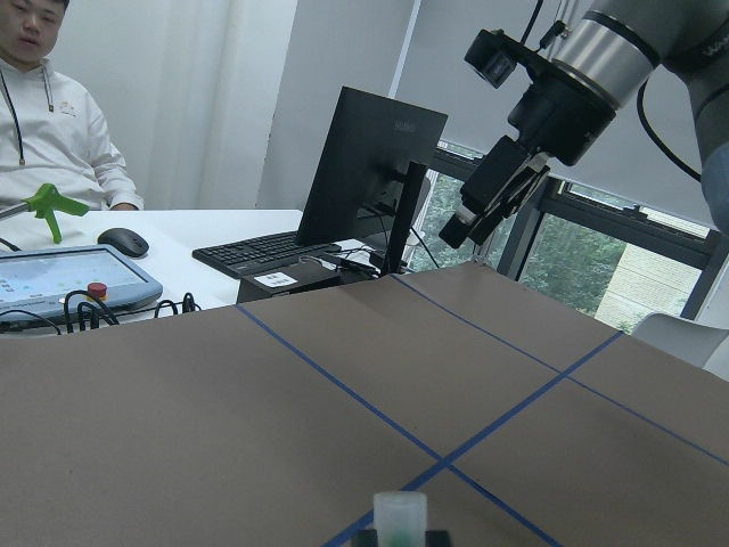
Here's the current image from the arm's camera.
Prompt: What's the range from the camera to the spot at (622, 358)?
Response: 104.4 centimetres.

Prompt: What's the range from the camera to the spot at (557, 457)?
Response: 66.5 centimetres.

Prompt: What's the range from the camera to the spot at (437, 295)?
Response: 109.7 centimetres.

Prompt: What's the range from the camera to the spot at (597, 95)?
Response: 42.3 centimetres.

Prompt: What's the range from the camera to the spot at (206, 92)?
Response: 243.5 centimetres.

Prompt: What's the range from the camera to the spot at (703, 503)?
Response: 65.8 centimetres.

